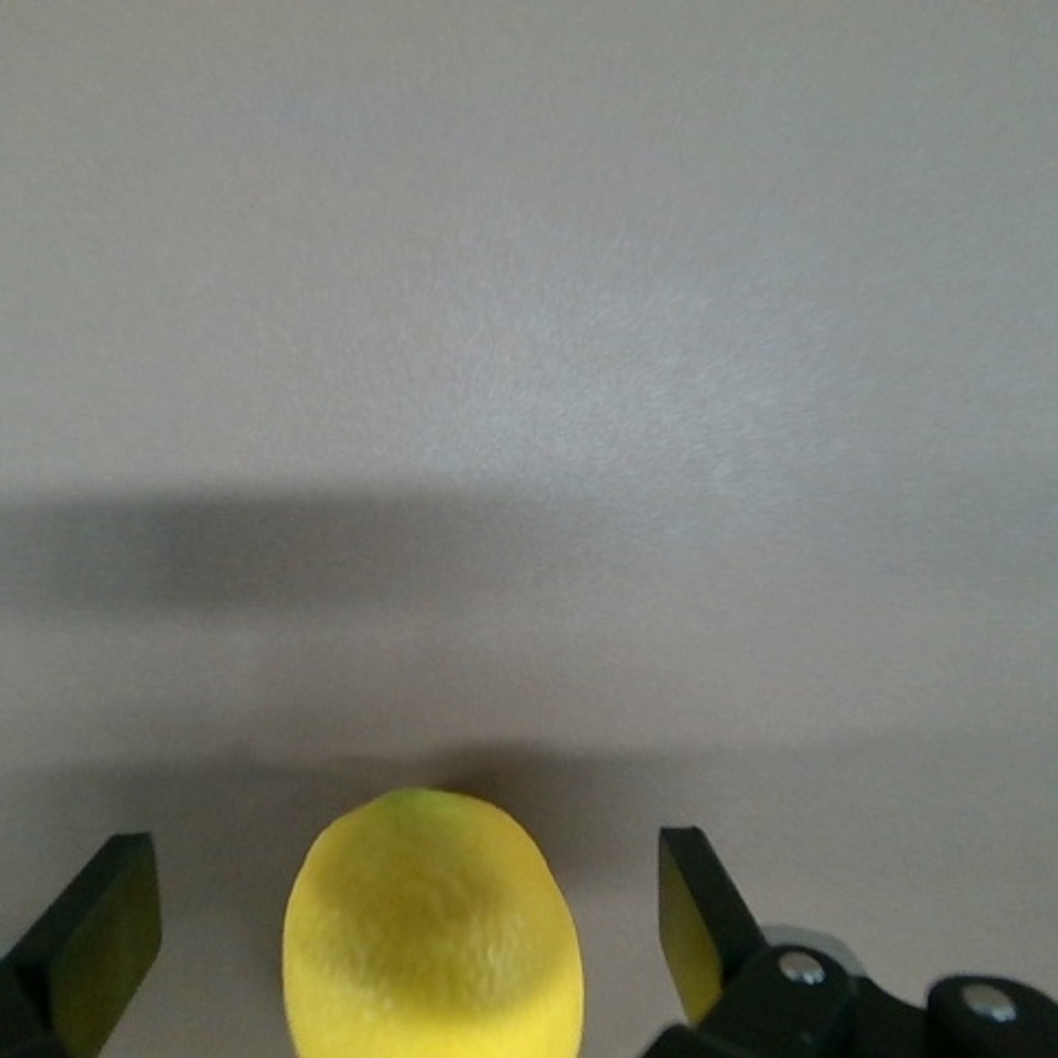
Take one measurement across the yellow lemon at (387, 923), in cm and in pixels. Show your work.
Physical size: about 6.0 cm
Opposite edges: (285, 923), (574, 923)
Size in pixels = 574 - 285 = 289 px
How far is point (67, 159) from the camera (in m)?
0.206
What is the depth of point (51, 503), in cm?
21.3
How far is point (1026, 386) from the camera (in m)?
0.212
